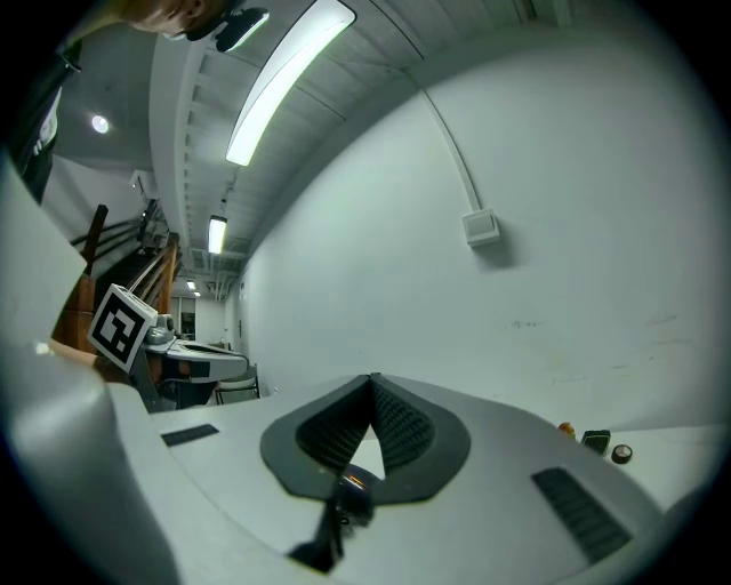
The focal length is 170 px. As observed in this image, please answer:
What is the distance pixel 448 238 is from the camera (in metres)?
0.48

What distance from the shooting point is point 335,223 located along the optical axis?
89.7 cm

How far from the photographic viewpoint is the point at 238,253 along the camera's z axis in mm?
2670

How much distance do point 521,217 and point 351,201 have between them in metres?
0.72

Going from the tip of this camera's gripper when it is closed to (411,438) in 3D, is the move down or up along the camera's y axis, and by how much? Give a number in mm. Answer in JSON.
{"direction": "down", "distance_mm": 17}

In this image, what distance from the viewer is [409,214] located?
584 mm

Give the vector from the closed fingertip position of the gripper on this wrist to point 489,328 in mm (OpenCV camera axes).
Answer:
(322, 48, 285)

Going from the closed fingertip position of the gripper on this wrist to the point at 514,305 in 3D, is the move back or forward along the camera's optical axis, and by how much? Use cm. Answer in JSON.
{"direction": "forward", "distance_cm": 24.8}

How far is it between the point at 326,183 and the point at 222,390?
2.17 meters

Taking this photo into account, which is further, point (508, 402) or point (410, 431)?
point (508, 402)

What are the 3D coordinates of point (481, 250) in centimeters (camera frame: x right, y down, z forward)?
(30.9, -10.7, 41.9)

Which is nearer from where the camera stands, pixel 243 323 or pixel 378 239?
pixel 378 239

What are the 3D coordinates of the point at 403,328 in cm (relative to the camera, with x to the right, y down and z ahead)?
(11.9, 13.0, 56.9)

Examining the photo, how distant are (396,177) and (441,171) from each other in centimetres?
19.4

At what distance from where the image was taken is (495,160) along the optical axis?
0.38m

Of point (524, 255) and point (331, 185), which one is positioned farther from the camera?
point (331, 185)

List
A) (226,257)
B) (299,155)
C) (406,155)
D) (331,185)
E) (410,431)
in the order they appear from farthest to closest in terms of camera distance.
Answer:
(226,257), (299,155), (331,185), (406,155), (410,431)

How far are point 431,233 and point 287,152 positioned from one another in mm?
1567

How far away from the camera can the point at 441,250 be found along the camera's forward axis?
49.9 centimetres

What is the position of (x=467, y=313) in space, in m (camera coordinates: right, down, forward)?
(0.272, 0.065, 0.434)

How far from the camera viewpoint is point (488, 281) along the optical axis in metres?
0.40

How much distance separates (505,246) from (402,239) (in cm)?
33.1

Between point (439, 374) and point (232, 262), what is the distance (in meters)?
4.18

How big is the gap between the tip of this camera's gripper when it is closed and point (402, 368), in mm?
514

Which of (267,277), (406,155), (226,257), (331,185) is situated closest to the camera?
(406,155)

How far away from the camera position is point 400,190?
2.027 feet

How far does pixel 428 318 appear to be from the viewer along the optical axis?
512 mm
